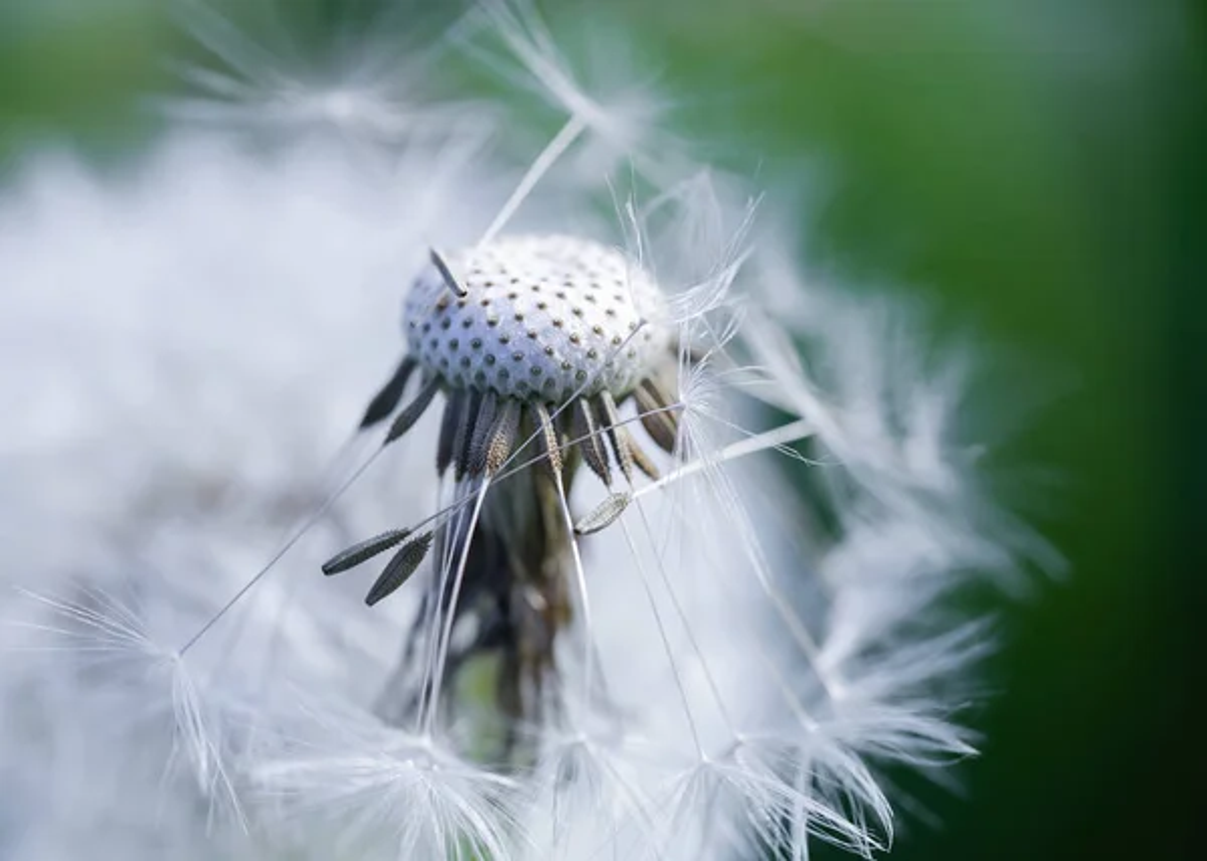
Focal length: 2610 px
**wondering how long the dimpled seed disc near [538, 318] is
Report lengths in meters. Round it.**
0.01 meters.

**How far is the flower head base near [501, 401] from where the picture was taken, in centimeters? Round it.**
10 centimeters.

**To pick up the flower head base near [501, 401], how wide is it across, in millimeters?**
12 millimeters.

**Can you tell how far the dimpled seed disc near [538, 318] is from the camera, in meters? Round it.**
0.10 meters.

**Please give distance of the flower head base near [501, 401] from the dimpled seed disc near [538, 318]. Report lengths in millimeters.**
4 millimeters.

